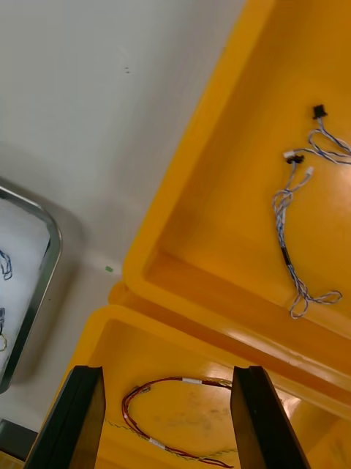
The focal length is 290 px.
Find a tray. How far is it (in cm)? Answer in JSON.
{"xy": [210, 239], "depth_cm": 28.6}
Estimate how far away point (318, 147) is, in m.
0.250
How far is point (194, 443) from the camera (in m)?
0.372
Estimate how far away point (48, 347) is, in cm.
34.7
